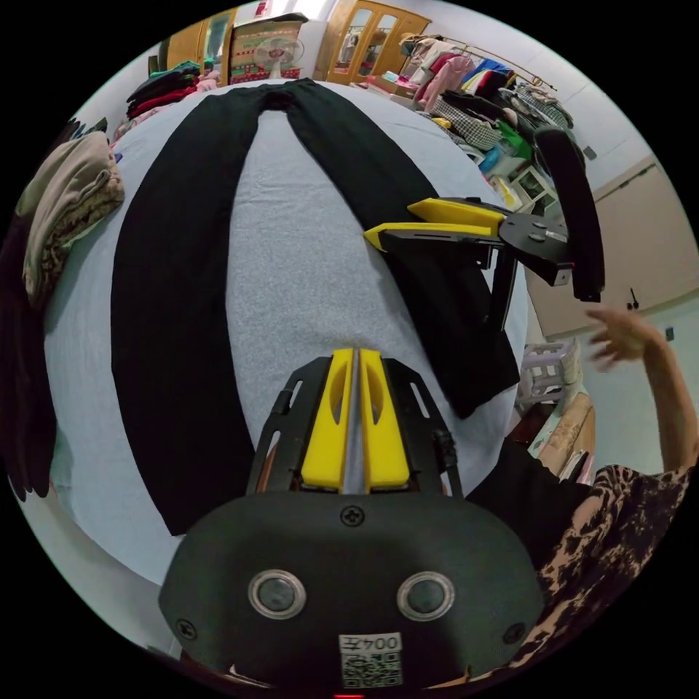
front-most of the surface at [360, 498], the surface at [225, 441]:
The surface at [360, 498]
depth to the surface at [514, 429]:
134.0 centimeters
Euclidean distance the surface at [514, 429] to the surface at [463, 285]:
179.3 centimeters
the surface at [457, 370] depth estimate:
21.1 centimeters
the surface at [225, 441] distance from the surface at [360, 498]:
15.4 centimeters
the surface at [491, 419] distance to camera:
22.7 centimeters
